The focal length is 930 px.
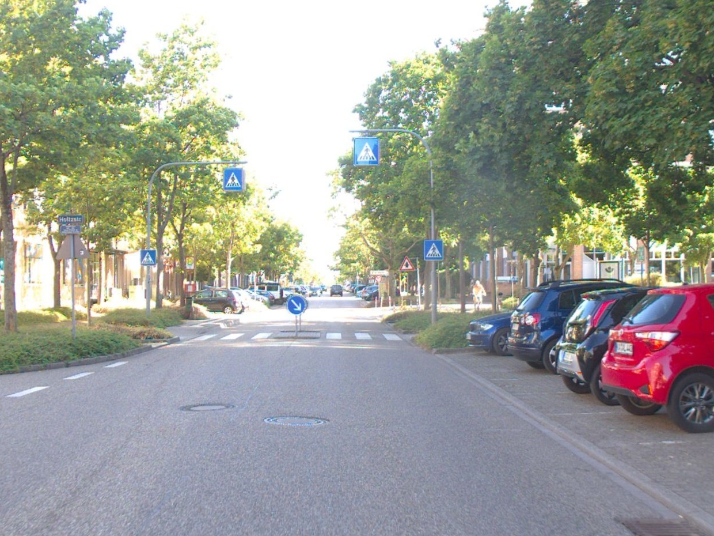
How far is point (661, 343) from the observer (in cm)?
998

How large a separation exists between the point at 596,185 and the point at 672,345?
15308mm

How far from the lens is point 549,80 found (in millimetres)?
18498

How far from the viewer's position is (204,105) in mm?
39120

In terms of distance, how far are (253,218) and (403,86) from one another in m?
22.0

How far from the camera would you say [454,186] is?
92.6ft

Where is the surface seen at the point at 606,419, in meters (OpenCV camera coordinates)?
(2.90, 1.68, 10.85)

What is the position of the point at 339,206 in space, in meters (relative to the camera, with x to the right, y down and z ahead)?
(-1.38, -4.61, 73.13)

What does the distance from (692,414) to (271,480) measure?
4.81 meters

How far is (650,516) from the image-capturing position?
21.2 ft

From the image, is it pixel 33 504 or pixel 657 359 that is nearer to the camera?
pixel 33 504

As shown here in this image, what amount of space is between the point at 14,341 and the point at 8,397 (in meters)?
7.07

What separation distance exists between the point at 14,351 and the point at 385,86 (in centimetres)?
2883

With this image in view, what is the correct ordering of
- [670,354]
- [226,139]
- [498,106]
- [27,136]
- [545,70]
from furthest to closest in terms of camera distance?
[226,139], [27,136], [545,70], [498,106], [670,354]

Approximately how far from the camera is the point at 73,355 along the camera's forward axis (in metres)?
21.1

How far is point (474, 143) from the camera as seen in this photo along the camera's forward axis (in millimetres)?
18174

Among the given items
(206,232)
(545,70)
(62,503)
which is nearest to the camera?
(62,503)

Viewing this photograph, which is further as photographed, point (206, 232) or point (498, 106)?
point (206, 232)

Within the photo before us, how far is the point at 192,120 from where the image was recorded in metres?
38.3

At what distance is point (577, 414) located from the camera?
11.5 meters

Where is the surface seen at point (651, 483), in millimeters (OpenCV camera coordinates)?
(2333, 1626, 7375)

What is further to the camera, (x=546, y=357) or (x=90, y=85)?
(x=90, y=85)

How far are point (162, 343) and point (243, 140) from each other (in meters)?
20.9
